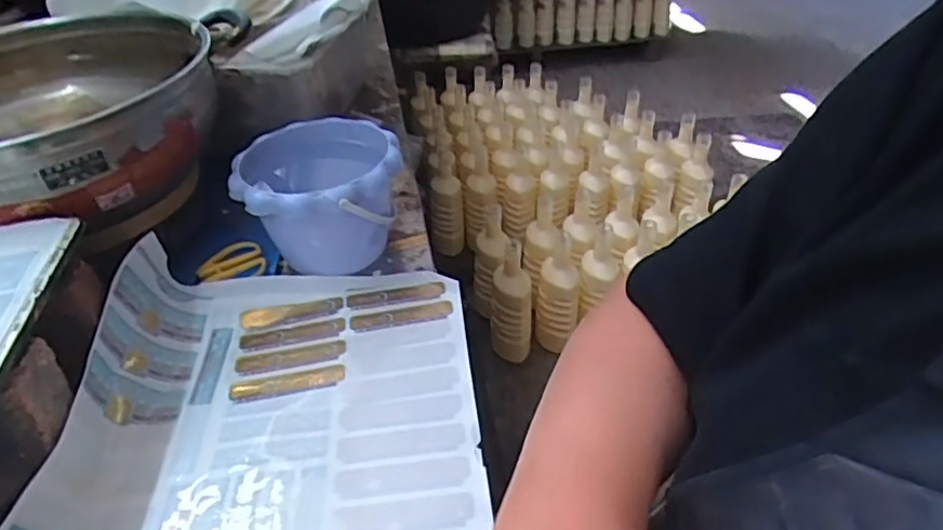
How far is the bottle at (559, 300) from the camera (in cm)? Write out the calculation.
Edge pixels: (564, 231), (553, 353)
Real size ≈ 24.2 cm
Size in the image = √((564 - 553)² + (353 - 231)²) = 122 px
Focal length ≈ 630 px
Depth = focal length × real size / size in the image = 630 × 24.2 / 122 = 125.0 cm
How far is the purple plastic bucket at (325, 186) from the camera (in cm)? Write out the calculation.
Edge pixels: (228, 193), (392, 193)
Real size ≈ 16.5 cm
Size in the image = 392 - 228 = 164 px
Depth = focal length × real size / size in the image = 630 × 16.5 / 164 = 63.4 cm
